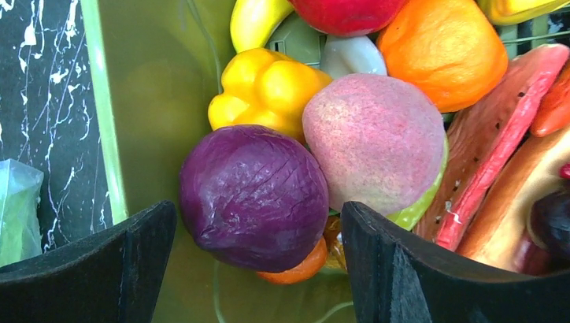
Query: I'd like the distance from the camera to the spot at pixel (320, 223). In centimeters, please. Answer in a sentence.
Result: The range from the camera to the spot at pixel (320, 223) is 15.3 centimeters.
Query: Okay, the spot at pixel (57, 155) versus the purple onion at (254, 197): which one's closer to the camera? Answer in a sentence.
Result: The nearer to the camera, of the spot at pixel (57, 155) and the purple onion at (254, 197), is the purple onion at (254, 197).
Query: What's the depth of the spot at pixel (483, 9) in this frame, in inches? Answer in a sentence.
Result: The distance between the lens and the spot at pixel (483, 9) is 8.4 inches.
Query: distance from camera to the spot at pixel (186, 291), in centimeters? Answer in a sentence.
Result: The spot at pixel (186, 291) lies at roughly 17.0 centimeters from the camera.
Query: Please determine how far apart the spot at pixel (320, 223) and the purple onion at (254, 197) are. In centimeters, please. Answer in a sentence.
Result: The spot at pixel (320, 223) and the purple onion at (254, 197) are 3.5 centimeters apart.
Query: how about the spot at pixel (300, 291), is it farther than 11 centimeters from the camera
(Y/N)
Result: Y
